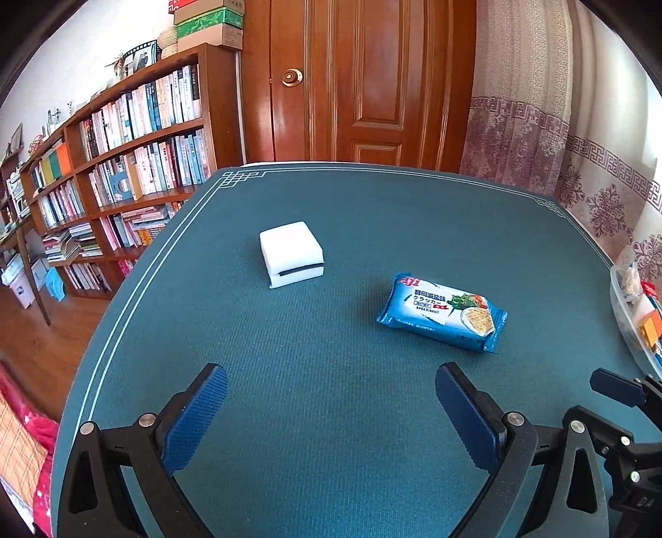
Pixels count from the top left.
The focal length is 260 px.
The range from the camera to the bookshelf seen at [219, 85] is 55.3 cm.
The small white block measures 4.6 cm across.
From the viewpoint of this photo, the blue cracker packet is 16.5 cm away.
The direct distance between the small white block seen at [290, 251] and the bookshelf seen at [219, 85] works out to 78.6 cm.
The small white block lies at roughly 20.5 cm from the camera.
